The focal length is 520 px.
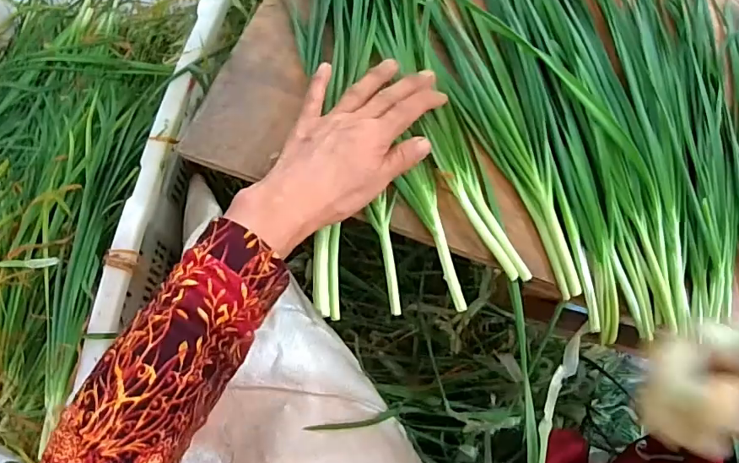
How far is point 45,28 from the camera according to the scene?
0.65m

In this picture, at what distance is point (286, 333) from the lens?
1.187ft

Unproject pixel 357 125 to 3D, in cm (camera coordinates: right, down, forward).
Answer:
(-0.7, -7.1, 34.2)

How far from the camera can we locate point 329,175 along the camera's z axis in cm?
31.9

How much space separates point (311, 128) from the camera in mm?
345

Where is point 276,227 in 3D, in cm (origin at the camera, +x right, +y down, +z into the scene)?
(-5.3, -0.2, 29.5)

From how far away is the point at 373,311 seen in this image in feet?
1.85

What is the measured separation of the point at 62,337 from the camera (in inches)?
16.37

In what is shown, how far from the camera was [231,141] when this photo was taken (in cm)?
38.0

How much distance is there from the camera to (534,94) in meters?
0.38

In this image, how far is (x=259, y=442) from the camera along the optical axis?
0.33 m

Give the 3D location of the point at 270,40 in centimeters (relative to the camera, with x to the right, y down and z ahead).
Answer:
(-8.2, -16.0, 41.0)
